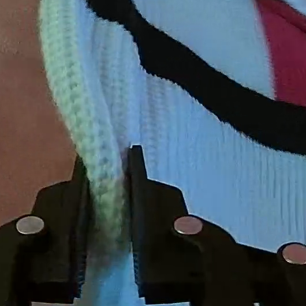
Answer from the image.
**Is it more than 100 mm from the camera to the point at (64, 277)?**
no

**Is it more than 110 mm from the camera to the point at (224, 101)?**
yes

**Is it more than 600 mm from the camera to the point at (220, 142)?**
no

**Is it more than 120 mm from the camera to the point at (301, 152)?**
yes

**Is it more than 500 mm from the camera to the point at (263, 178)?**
no

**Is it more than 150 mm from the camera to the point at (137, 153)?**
no

